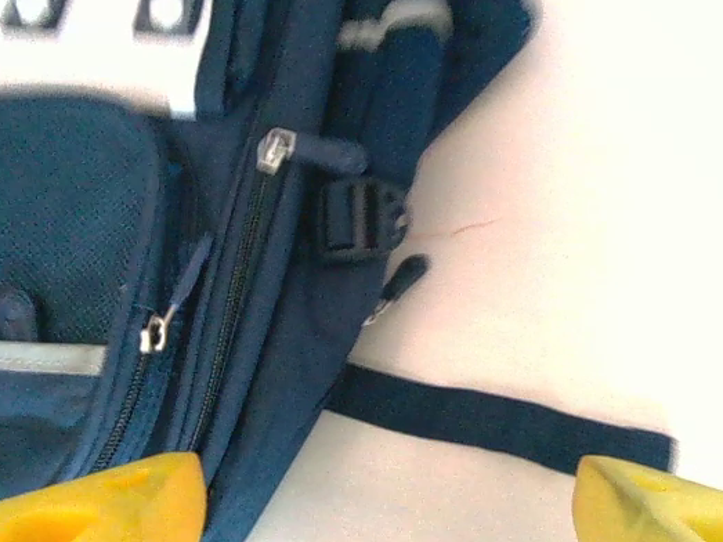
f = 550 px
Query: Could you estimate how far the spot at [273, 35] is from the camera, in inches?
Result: 9.0 in
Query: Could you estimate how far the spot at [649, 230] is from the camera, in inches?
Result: 9.4 in
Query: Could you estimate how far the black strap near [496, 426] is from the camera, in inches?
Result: 8.8 in
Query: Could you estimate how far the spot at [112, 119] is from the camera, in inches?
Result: 8.0 in
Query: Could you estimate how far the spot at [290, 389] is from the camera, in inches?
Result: 7.9 in
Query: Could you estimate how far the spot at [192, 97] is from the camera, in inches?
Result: 8.2 in
